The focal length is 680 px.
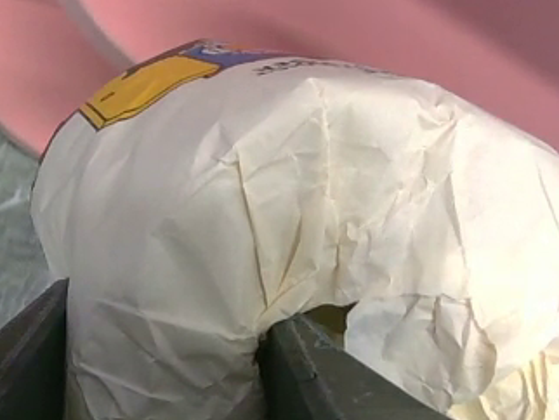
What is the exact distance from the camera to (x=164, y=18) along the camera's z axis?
23.4cm

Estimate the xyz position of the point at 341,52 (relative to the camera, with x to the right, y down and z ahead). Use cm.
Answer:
(2.4, -6.3, 27.7)

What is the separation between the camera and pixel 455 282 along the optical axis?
0.424 feet

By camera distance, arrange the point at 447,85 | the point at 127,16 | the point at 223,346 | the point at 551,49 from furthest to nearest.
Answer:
the point at 551,49
the point at 447,85
the point at 127,16
the point at 223,346

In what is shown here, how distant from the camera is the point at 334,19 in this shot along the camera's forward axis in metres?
0.277

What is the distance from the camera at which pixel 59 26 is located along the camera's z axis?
380mm

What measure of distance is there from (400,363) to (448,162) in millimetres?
39

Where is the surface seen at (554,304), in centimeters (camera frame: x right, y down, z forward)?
(5.5, 1.9, 14.2)

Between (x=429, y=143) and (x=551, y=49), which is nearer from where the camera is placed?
(x=429, y=143)

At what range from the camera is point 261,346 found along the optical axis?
0.122 m

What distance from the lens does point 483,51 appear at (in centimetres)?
32.5

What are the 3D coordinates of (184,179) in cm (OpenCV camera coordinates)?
(-1.6, -0.5, 11.2)

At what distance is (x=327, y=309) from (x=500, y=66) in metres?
0.241

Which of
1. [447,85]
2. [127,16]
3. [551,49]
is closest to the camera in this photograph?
[127,16]

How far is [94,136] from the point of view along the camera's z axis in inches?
5.57

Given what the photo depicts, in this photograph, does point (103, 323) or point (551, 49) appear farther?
point (551, 49)

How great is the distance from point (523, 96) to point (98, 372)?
0.279 meters

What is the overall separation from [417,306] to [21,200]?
0.317 metres

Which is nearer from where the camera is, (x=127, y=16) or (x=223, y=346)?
(x=223, y=346)

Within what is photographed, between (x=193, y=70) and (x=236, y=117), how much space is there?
0.028m

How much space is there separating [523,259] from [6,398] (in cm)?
9.9

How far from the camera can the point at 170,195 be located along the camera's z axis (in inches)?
4.42

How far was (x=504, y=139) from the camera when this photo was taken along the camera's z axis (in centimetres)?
13.9
